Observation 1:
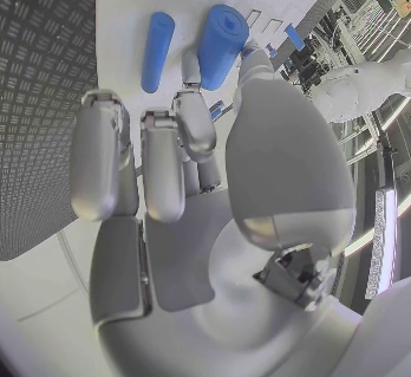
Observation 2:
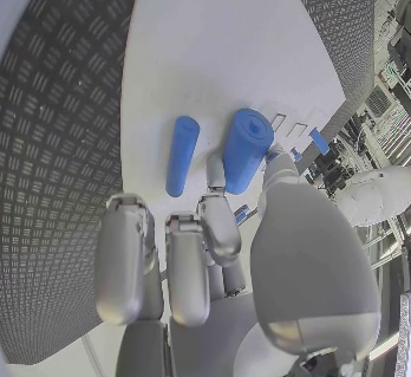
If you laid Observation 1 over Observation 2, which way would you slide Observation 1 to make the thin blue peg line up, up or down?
Down
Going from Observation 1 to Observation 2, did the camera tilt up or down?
Up
